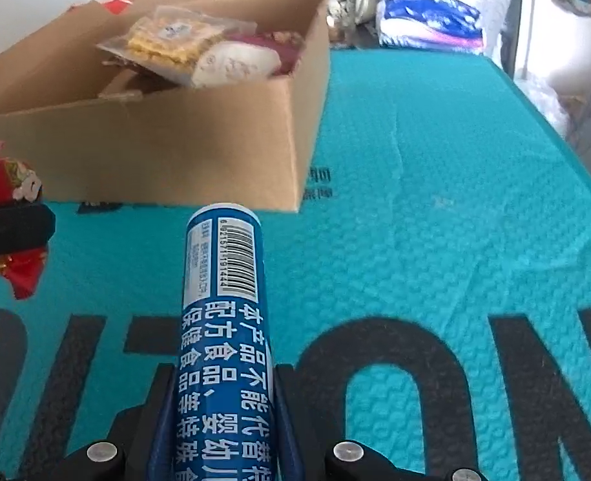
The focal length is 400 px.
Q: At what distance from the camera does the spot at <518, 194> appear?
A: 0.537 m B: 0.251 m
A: B
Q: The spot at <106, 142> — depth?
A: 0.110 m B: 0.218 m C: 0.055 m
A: B
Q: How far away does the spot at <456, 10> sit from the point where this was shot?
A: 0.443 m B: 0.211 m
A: A
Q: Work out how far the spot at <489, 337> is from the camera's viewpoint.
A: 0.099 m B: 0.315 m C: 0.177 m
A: C
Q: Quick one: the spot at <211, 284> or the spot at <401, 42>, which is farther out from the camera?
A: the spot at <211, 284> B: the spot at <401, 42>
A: B
